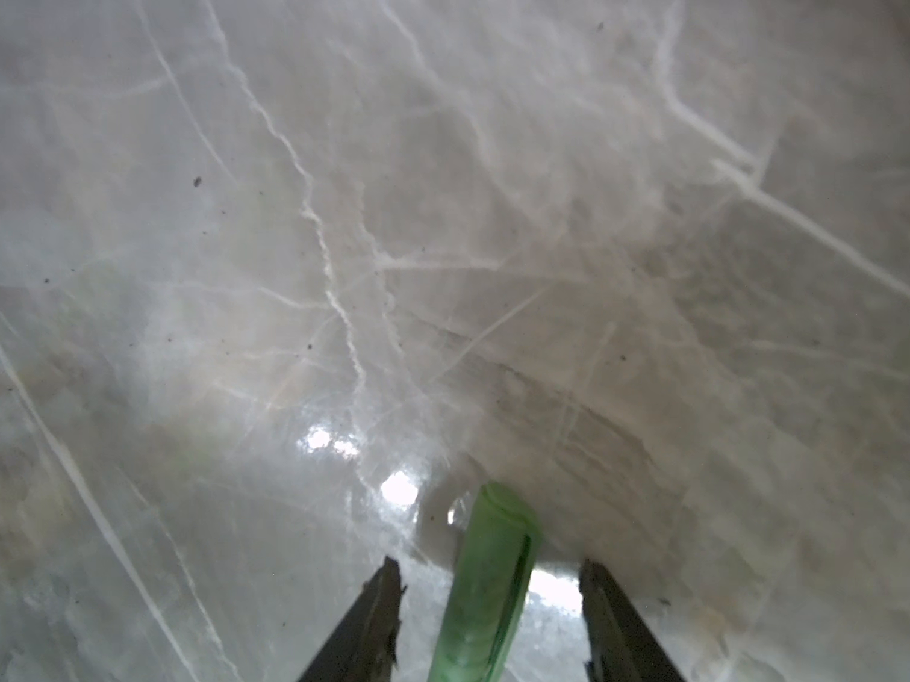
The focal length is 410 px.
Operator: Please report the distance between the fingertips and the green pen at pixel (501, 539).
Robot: 1.4cm
